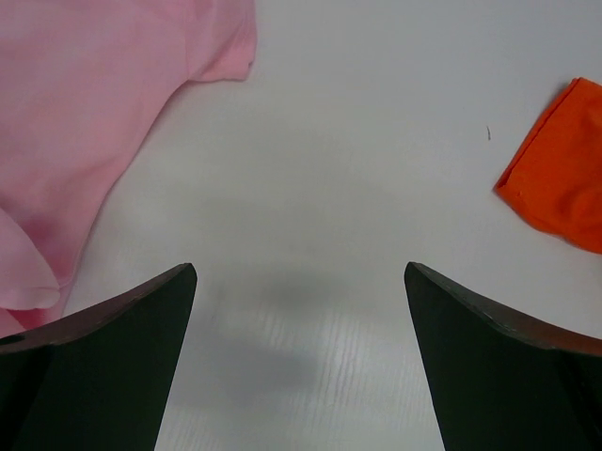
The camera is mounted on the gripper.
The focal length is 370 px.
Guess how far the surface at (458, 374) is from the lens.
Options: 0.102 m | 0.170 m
0.102 m
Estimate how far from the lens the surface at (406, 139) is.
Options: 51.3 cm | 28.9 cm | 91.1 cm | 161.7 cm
28.9 cm
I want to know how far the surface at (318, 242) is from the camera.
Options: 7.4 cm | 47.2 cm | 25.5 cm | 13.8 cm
25.5 cm
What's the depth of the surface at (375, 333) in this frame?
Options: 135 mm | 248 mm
248 mm
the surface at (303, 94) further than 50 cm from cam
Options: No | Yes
No
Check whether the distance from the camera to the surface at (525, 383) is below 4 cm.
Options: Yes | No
No
